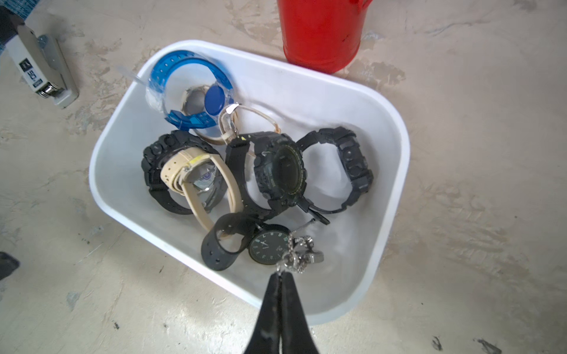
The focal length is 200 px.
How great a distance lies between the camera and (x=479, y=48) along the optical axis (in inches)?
8.62

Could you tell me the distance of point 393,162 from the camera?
14.6 cm

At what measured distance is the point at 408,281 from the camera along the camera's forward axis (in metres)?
0.176

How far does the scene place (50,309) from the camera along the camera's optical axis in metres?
0.220

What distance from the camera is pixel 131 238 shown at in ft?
0.743

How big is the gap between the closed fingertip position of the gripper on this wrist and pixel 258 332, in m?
0.032

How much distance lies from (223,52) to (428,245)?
0.825 ft

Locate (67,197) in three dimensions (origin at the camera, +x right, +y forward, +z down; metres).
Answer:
(-0.272, 0.254, 0.026)

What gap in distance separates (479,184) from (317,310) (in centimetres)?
18.8

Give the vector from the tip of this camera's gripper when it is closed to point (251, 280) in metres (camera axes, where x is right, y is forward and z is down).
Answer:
(-0.021, 0.050, 0.021)

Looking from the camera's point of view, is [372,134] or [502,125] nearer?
[372,134]

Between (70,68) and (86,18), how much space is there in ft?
0.311

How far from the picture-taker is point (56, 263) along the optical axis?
233 millimetres

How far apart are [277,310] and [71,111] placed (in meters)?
0.395

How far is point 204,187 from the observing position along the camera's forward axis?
0.202 meters

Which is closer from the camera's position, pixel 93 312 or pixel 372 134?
pixel 372 134

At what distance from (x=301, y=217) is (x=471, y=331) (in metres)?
0.160

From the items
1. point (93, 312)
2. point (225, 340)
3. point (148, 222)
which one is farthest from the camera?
point (93, 312)

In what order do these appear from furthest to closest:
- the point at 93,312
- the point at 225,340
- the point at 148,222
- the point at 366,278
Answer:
the point at 93,312 → the point at 225,340 → the point at 148,222 → the point at 366,278

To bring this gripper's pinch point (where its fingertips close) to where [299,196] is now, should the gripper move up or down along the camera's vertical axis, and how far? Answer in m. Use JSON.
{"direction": "up", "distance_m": 0.035}

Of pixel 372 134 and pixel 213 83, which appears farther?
pixel 213 83

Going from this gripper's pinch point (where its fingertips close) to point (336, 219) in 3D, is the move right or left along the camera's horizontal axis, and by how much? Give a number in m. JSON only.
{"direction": "right", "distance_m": 0.054}

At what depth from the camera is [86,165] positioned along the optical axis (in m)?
0.262

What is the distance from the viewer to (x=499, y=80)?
207 millimetres

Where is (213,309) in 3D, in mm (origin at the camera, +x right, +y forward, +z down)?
(-65, 195, 123)

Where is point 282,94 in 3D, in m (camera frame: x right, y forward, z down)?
(0.003, 0.198, -0.075)

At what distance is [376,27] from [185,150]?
261 mm
